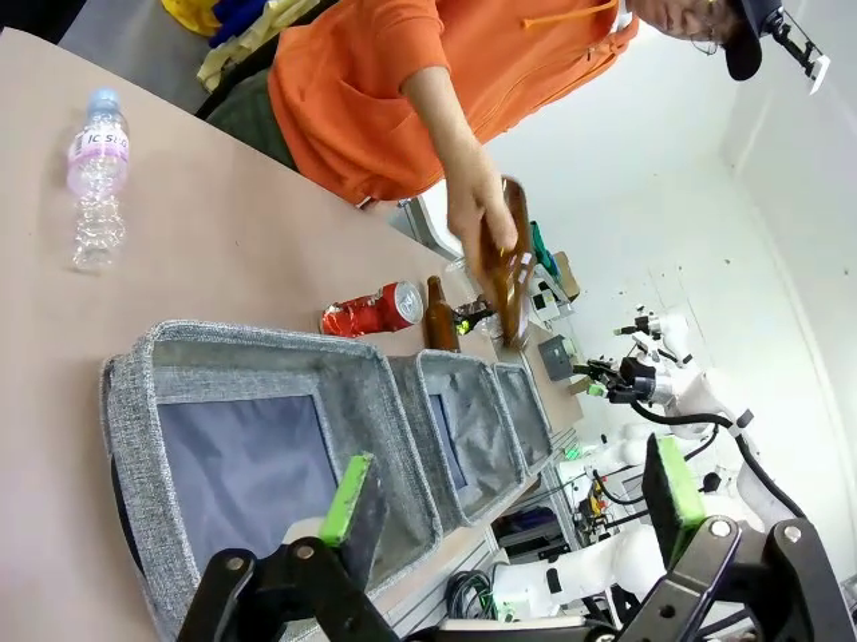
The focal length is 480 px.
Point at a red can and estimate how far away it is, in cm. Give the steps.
Pixel: (375, 312)
Opposite edges: (322, 328), (421, 299)
Apparent size = √((421 − 322)² + (328 − 299)²) = 103 px
Real size ≈ 12.6 cm
Distance from the camera = focal length × real size / apparent size = 480 × 12.6 / 103 = 58.7 cm
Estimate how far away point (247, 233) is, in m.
0.522
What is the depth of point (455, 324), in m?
1.014
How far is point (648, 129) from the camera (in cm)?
263.6
